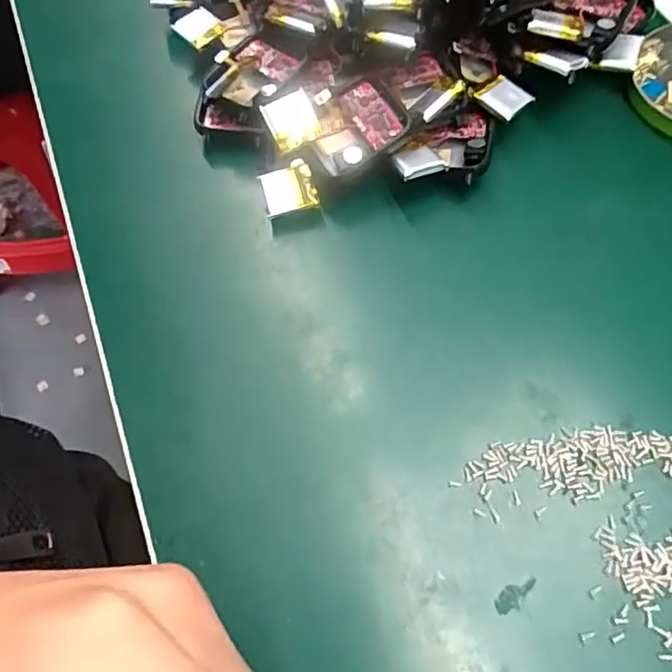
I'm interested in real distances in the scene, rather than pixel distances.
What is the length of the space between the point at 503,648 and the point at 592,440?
71 mm

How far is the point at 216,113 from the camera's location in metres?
0.270

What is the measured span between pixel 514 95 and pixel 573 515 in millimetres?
165

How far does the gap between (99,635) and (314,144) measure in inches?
7.53

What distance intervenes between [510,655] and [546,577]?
0.025m

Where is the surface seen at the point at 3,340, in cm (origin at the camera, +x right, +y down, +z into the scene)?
(-57.3, 0.6, 105.5)

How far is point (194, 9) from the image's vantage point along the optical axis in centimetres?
28.3

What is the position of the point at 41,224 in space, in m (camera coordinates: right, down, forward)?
(-0.516, -0.197, 1.057)

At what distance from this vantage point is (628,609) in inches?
7.49

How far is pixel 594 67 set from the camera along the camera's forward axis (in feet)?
0.865

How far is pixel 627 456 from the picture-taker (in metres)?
0.207

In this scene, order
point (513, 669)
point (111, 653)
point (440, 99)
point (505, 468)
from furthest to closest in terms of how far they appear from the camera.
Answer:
point (440, 99)
point (505, 468)
point (513, 669)
point (111, 653)

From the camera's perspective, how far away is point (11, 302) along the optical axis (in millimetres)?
1047

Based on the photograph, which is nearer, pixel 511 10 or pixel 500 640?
pixel 500 640

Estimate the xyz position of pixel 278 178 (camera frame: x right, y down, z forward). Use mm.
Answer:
(-24, -65, 248)

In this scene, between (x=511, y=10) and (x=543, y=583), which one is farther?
(x=511, y=10)

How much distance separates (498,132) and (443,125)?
23 millimetres

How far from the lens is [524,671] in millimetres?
187

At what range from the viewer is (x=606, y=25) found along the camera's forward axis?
0.256 meters

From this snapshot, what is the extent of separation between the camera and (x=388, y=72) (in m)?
0.260

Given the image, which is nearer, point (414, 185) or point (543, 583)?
point (543, 583)

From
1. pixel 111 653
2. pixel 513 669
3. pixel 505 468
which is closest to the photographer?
pixel 111 653

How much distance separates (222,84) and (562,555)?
0.701 ft
